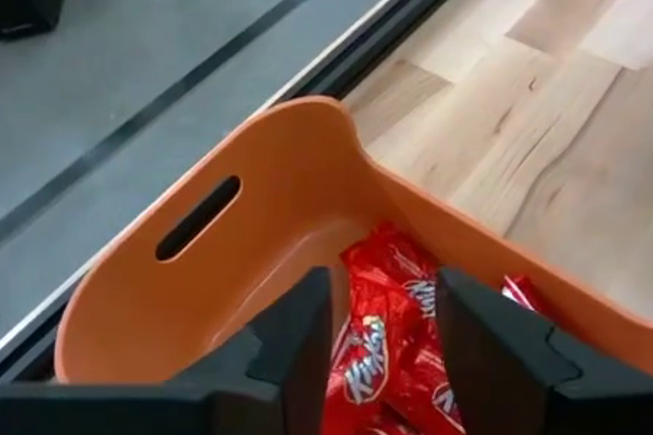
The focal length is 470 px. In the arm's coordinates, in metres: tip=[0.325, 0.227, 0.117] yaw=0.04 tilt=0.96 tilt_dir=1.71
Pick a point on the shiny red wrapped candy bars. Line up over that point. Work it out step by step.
Shiny red wrapped candy bars: at (385, 353)
Where the gripper would land: (400, 380)
Error right in the picture ~ -0.005 m
Error up in the picture ~ 0.008 m
Picture right, in the arm's axes = (cos(yaw), sin(yaw)) = (cos(0.04), sin(0.04)) = (0.999, 0.040)
Picture up, in the arm's axes = (-sin(yaw), cos(yaw)) = (-0.040, 0.999)
Move = error right * picture right + error up * picture up = -0.005 * (0.999, 0.040) + 0.008 * (-0.040, 0.999) = (-0.005, 0.008) m
Goal = tip + move = (0.325, 0.227) + (-0.005, 0.008) = (0.320, 0.235) m
Distance to move = sqrt((-0.005)**2 + 0.008**2) = 0.009 m
Lined up before the move (within 0.02 m)? 0.009 < 0.02, so yes
